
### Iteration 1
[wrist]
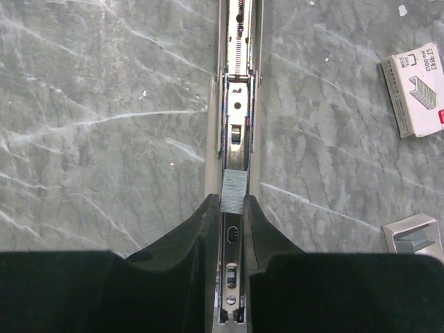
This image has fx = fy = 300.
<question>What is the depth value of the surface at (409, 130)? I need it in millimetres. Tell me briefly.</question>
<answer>181 mm, roughly.</answer>
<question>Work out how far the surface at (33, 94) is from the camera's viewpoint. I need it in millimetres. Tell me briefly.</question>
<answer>About 187 mm from the camera.</answer>

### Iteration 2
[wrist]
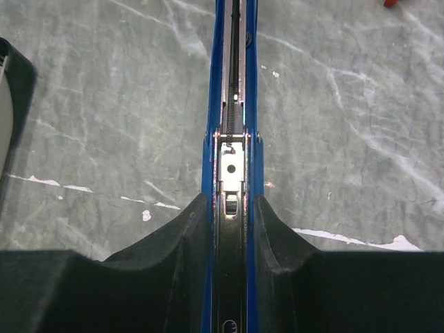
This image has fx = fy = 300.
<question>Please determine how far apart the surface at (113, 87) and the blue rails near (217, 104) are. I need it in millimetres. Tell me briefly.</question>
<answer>About 99 mm apart.</answer>
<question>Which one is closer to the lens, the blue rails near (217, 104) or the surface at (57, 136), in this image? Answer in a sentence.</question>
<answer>The blue rails near (217, 104) are closest.</answer>
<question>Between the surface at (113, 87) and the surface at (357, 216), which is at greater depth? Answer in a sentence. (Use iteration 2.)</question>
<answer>That's the surface at (113, 87).</answer>
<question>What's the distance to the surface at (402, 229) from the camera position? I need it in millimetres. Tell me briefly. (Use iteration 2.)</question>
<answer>About 179 mm.</answer>
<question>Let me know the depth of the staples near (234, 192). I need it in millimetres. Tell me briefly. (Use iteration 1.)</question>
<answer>Roughly 157 mm.</answer>
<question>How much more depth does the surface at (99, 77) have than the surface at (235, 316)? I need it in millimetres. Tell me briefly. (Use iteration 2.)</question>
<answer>92 mm behind.</answer>
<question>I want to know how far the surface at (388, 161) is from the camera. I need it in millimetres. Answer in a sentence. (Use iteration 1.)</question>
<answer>It's about 195 mm away.</answer>
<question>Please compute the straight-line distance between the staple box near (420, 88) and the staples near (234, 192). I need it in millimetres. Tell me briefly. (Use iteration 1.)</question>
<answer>Approximately 130 mm.</answer>
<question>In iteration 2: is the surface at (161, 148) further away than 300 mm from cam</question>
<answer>No</answer>
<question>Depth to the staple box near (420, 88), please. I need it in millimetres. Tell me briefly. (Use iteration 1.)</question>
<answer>174 mm or so.</answer>
